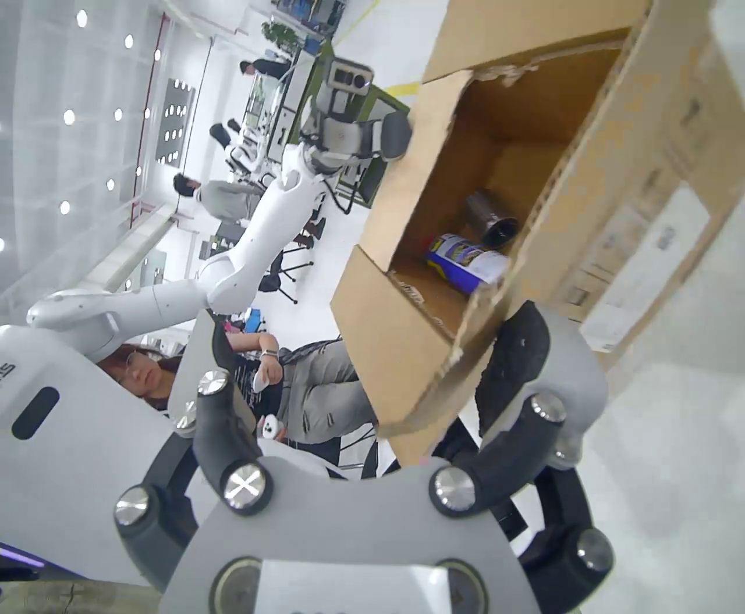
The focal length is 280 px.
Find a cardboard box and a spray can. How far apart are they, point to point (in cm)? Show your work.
Cardboard box: pixel (603, 191), depth ≈ 14.5 cm
Spray can: pixel (464, 263), depth ≈ 35.9 cm
Gap across the image ≈ 1.5 cm
Depth gap = 35.9 - 14.5 = 21.4 cm
Distance = √(gap across the image² + depth gap²) = √(1.5² + 21.4²) = 21.5 cm
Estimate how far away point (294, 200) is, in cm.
51.4
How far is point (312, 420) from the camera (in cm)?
99.1
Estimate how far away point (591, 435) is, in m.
0.260
